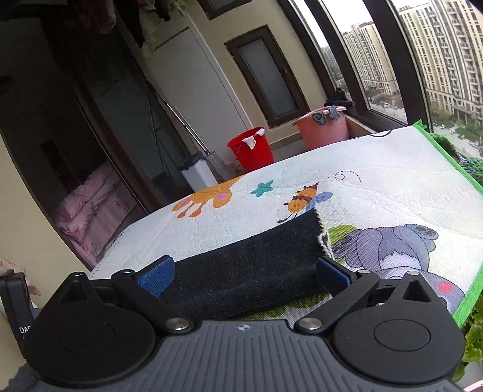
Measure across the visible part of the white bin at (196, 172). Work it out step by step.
Actual span ≈ 21.7 cm
Edge pixels: (186, 180), (209, 167)
Span in pixels = √((209 − 186)² + (180 − 167)²) = 26 px
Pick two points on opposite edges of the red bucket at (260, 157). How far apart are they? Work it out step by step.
Actual span ≈ 28.8 cm
Edge pixels: (235, 156), (268, 143)
Span in pixels = √((268 − 235)² + (156 − 143)²) = 35 px
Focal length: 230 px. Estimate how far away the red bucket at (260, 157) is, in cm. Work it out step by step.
Depth = focal length × actual span / span in pixels = 230 × 28.8 / 35 = 189.3 cm
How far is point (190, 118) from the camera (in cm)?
207.0
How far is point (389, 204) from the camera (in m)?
0.221
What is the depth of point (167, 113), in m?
2.047
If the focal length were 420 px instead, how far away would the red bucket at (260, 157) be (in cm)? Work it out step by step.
Depth = focal length × actual span / span in pixels = 420 × 28.8 / 35 = 345.6 cm
